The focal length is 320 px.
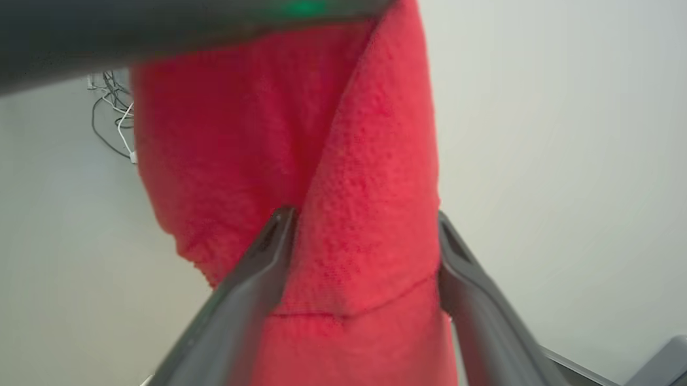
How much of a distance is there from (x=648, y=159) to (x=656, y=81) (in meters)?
0.102

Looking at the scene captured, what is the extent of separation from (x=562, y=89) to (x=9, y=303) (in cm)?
103.9

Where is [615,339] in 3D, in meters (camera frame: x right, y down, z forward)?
(0.468, 0.253, 0.502)

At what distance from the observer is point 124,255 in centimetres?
75.4

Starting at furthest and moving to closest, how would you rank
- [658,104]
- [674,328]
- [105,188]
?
[105,188] → [674,328] → [658,104]

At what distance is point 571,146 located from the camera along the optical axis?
1.465 ft

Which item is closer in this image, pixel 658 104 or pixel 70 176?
pixel 658 104

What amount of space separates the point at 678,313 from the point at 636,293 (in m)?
0.065

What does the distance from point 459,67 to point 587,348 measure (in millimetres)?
548

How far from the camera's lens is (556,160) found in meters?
0.464

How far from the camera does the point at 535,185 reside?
492mm

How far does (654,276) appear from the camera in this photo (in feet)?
1.442

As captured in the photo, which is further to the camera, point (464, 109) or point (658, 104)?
point (464, 109)

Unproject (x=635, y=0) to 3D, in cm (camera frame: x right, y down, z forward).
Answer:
(35.5, -23.6, 35.5)

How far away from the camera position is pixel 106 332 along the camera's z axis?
0.589 m

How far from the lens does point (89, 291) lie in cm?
65.8

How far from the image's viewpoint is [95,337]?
57.8 cm

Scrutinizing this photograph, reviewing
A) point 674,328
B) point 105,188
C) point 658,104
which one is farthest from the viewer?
point 105,188

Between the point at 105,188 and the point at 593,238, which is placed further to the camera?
the point at 105,188

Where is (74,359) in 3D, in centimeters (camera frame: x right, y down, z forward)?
(-46.1, 28.6, 54.3)

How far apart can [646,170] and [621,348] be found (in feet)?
1.056

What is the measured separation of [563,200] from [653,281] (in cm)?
18.2

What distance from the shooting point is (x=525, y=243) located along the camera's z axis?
532 millimetres
